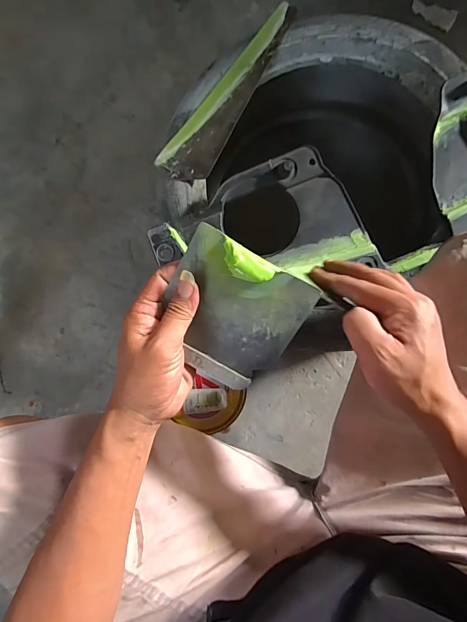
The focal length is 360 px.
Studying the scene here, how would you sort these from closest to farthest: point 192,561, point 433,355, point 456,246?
1. point 433,355
2. point 192,561
3. point 456,246

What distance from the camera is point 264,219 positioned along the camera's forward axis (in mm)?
559

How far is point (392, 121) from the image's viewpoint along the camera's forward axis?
724 millimetres

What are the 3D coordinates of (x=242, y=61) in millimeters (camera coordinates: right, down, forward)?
(15, -413, 585)

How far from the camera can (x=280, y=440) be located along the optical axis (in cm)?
73.2

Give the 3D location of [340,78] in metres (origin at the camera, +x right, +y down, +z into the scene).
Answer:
(0.216, -0.472, 0.723)

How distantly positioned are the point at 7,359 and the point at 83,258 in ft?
0.927

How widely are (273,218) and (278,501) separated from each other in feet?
1.300

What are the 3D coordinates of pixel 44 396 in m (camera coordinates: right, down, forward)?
(-0.412, 0.186, 0.780)

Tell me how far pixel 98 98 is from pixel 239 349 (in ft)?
2.634

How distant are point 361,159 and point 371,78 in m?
0.148

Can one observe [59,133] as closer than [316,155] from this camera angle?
No

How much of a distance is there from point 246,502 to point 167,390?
222 mm

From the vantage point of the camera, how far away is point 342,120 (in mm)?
763

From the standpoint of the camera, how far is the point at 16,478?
34.3 cm

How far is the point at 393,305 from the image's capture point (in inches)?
11.66

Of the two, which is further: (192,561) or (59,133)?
(59,133)

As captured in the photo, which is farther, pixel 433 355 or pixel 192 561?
pixel 192 561

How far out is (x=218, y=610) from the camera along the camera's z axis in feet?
1.231

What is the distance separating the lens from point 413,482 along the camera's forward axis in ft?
1.322

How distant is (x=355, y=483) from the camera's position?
43.4cm

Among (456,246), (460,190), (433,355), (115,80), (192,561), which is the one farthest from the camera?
(115,80)

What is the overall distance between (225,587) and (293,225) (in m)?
0.472
